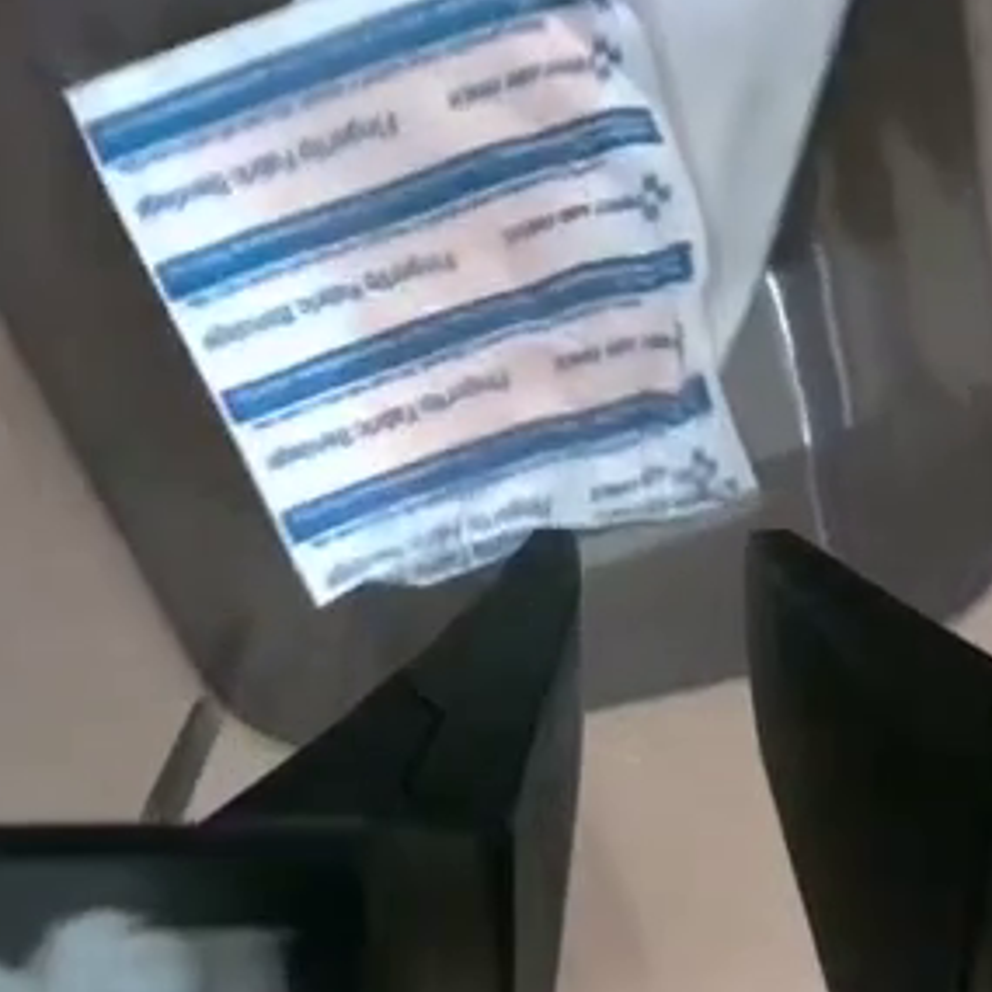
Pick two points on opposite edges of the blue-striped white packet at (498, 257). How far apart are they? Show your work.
Physical size ≈ 5.9 cm
Edges: (195, 359), (690, 194)
Size in pixels = sqrt((690 - 195)^2 + (359 - 194)^2) = 522 px
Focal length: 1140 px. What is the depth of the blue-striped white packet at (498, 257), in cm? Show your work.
Distance = focal length * physical size / size in pixels = 1140 * 5.9 / 522 = 12.9 cm
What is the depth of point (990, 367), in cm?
14.6
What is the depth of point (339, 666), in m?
0.17
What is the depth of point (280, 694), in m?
0.17
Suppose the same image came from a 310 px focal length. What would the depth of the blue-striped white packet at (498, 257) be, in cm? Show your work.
Distance = focal length * physical size / size in pixels = 310 * 5.9 / 522 = 3.5 cm
